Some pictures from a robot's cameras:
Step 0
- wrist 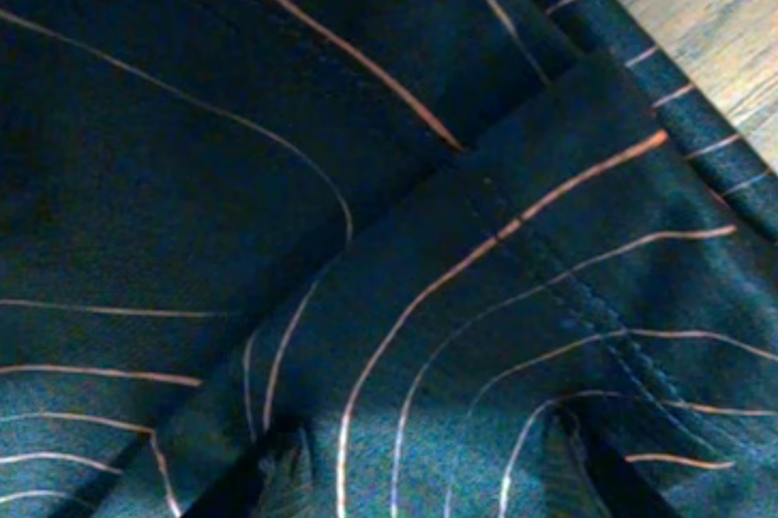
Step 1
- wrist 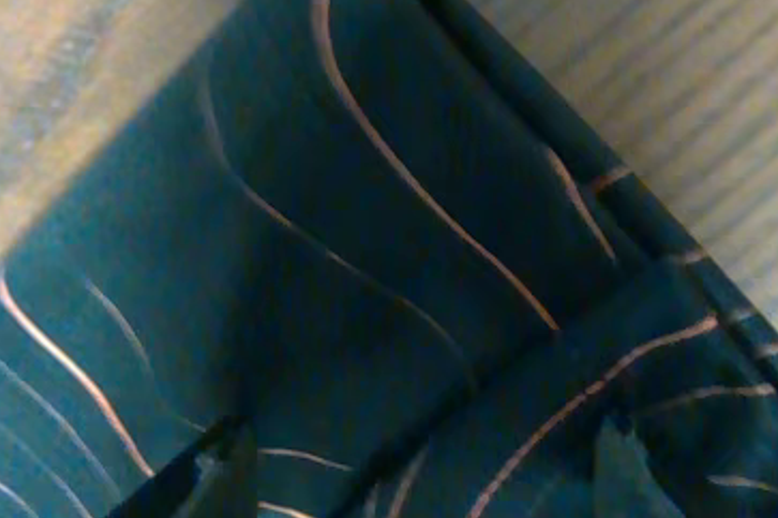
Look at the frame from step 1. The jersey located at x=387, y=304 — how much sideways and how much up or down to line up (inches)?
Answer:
0.2 inches left and 0.6 inches up to line up with the jersey located at x=387, y=304.
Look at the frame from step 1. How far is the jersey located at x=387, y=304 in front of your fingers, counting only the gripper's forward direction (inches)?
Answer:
The jersey located at x=387, y=304: 0.6 inches.
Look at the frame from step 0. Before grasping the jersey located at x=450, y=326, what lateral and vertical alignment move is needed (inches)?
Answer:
You'd go 0.2 inches right and 0.7 inches up.
